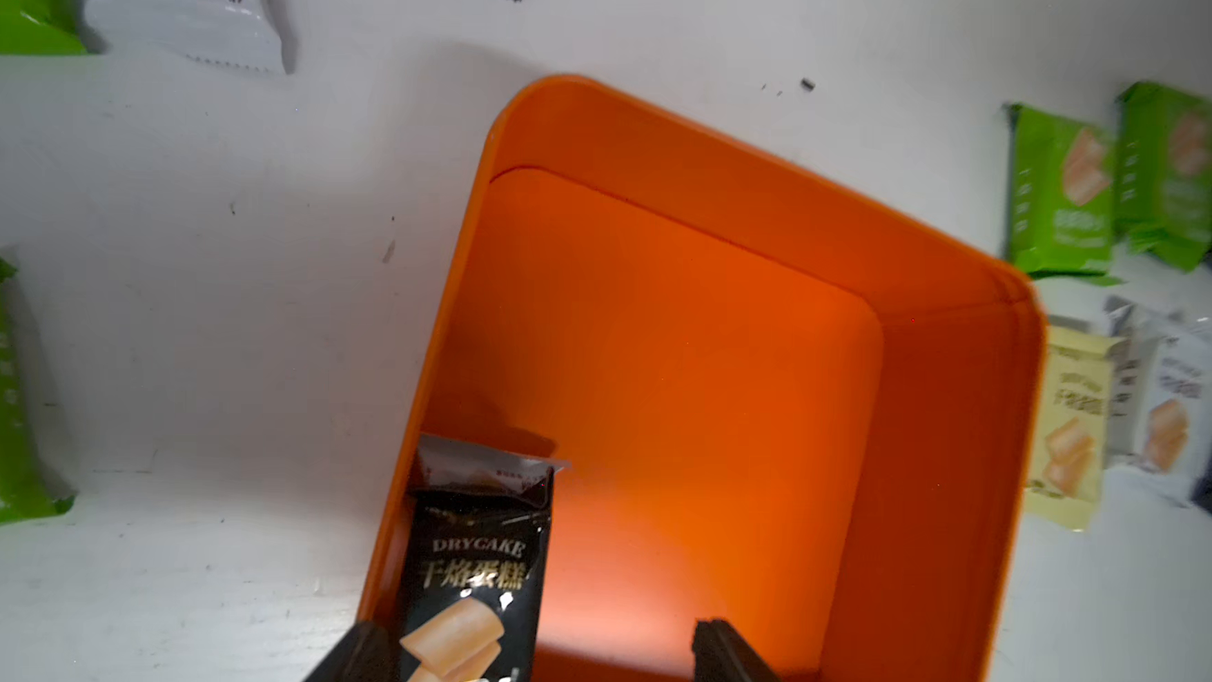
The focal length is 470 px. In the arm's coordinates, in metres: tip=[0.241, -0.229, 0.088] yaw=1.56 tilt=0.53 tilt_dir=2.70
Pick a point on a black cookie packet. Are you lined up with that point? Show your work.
Black cookie packet: at (474, 567)
Where the gripper would land: (510, 561)
Offset right in the picture ≈ -0.010 m
Offset up in the picture ≈ -0.001 m
Picture right, in the arm's axes = (cos(yaw), sin(yaw)) = (cos(1.56), sin(1.56)) = (0.011, 1.000)
Picture up, in the arm's axes = (-sin(yaw), cos(yaw)) = (-1.000, 0.011)
Move = offset right × picture right + offset up × picture up = -0.010 × (0.011, 1.000) + (-0.001) × (-1.000, 0.011) = (0.001, -0.010) m
New position = tip + move = (0.241, -0.229) + (0.001, -0.010) = (0.242, -0.239) m
Distance to move = √(0.001² + (-0.010)²) = 0.010 m
Lined up (within 0.02 m)? 0.010 < 0.02, so yes
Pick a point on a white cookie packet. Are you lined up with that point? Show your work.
White cookie packet: at (198, 12)
Where the gripper would land: (510, 561)
Offset right in the picture ≈ -0.092 m
Offset up in the picture ≈ 0.156 m
Picture right, in the arm's axes = (cos(yaw), sin(yaw)) = (cos(1.56), sin(1.56)) = (0.011, 1.000)
Picture up, in the arm's axes = (-sin(yaw), cos(yaw)) = (-1.000, 0.011)
Move = offset right × picture right + offset up × picture up = -0.092 × (0.011, 1.000) + 0.156 × (-1.000, 0.011) = (-0.157, -0.090) m
New position = tip + move = (0.241, -0.229) + (-0.157, -0.090) = (0.084, -0.319) m
Distance to move = √((-0.157)² + (-0.090)²) = 0.181 m
Lined up (within 0.02 m)? 0.181 ≥ 0.02, so no
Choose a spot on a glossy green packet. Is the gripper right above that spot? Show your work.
Glossy green packet: at (1063, 159)
Where the gripper would land: (510, 561)
Offset right in the picture ≈ 0.253 m
Offset up in the picture ≈ 0.142 m
Picture right, in the arm's axes = (cos(yaw), sin(yaw)) = (cos(1.56), sin(1.56)) = (0.011, 1.000)
Picture up, in the arm's axes = (-sin(yaw), cos(yaw)) = (-1.000, 0.011)
Move = offset right × picture right + offset up × picture up = 0.253 × (0.011, 1.000) + 0.142 × (-1.000, 0.011) = (-0.139, 0.255) m
New position = tip + move = (0.241, -0.229) + (-0.139, 0.255) = (0.102, 0.026) m
Distance to move = √((-0.139)² + 0.255²) = 0.290 m
Lined up (within 0.02 m)? 0.290 ≥ 0.02, so no
